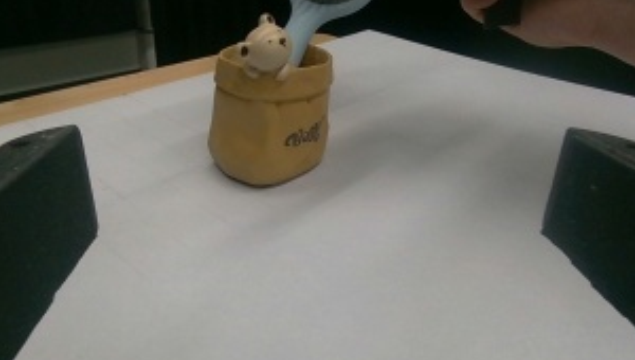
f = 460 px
Operator: whether the point at (x=310, y=106) is farther from the viewer than the point at (x=73, y=119)
(1) No
(2) Yes
Robot: 1
Operator: Where along the depth axis is the little pot near (x=267, y=123), counting from the camera?
(1) 0.045 m
(2) 0.083 m
(3) 0.153 m
(4) 0.281 m
Robot: 4
Operator: depth of the point at (x=481, y=267)
(1) 0.520 m
(2) 1.069 m
(3) 0.253 m
Robot: 3
